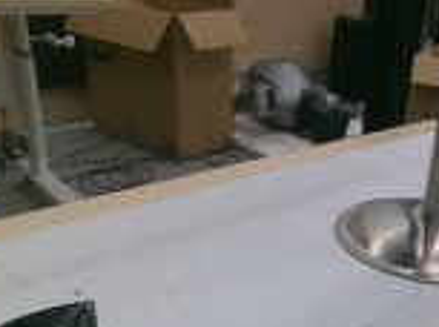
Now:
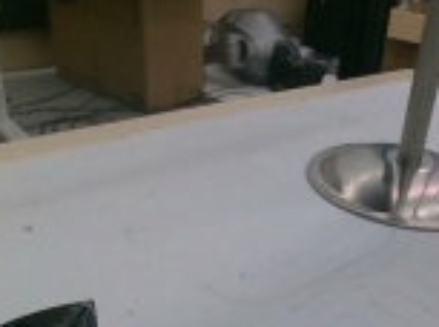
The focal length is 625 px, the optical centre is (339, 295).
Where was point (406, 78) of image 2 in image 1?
[428, 130]
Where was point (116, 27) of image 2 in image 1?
[150, 82]
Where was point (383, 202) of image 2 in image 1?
[408, 258]
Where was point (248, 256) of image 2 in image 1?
[281, 315]
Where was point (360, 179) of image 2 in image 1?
[385, 235]
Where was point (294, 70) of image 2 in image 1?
[321, 116]
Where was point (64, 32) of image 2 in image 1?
[101, 88]
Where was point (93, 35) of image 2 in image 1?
[128, 90]
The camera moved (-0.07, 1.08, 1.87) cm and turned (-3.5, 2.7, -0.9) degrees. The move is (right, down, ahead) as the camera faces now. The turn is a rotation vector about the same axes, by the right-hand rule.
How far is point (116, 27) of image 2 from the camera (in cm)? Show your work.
Same point in image 1: (150, 82)
Lens distortion: small
Without the rotation = (150, 82) rotated by (3.5, -2.7, 0.9) degrees = (116, 31)
Shift in y = 31 − 27 = 4 px, too small to triangulate
Estimated depth ≈ 216.2 cm
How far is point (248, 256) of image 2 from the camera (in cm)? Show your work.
Same point in image 1: (281, 315)
Lens distortion: small
Without the rotation = (281, 315) rotated by (3.5, -2.7, 0.9) degrees = (251, 276)
Shift in y = 276 − 256 = 20 px
Pixels from centre = 276 − 295 = -19 px
Depth = (focal length × move down − pixels from centre × move ahead) ÷ shift = (625 × 1.08 − (-19) × 1.87) ÷ 20 = (675 − (-35.53)) ÷ 20 = 710.53 ÷ 20 = 35.5 cm
